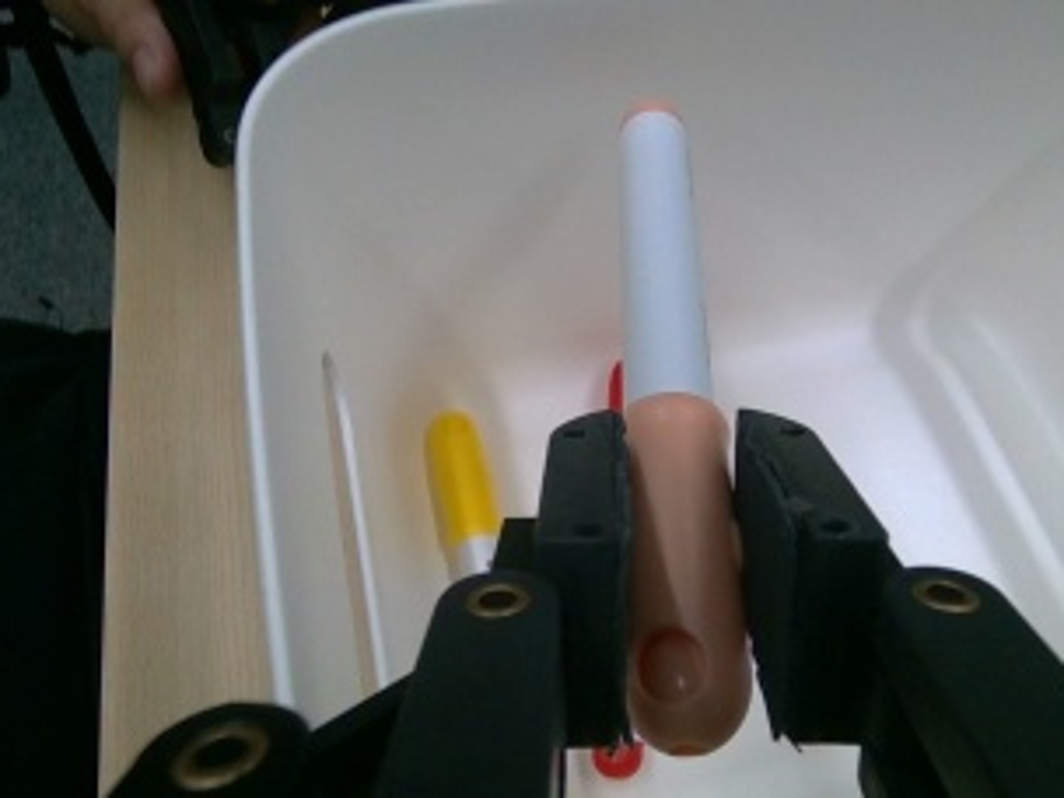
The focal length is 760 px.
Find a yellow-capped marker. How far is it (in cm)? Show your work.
Location: (463, 498)
Opposite edges: (435, 498), (490, 487)
Apparent span = √((490 − 435)² + (498 − 487)²) = 56 px
Physical span ≈ 1.7 cm
Depth = focal length × physical span ÷ apparent span = 760 × 1.7 ÷ 56 = 23.1 cm
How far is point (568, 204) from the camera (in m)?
0.21
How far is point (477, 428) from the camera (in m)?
0.26
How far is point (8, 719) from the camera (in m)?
0.25
